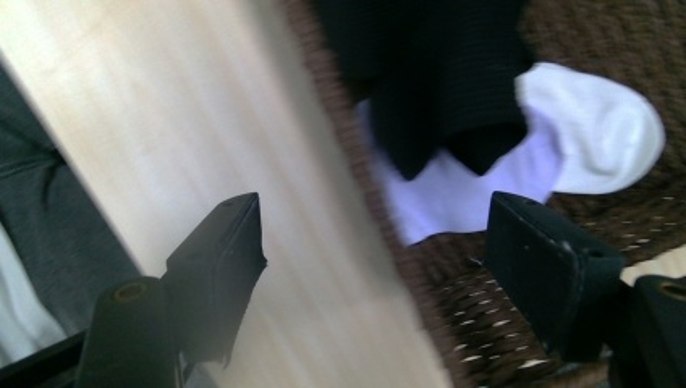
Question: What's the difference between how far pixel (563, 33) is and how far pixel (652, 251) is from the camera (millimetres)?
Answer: About 35 mm further away.

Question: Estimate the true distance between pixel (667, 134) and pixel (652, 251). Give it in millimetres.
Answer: It comes to 102 mm.

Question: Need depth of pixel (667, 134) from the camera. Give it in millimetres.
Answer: Roughly 241 mm.

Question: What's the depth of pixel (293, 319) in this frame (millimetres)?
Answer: Approximately 282 mm.

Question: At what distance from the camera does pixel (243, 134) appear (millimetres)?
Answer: It's 250 mm away.

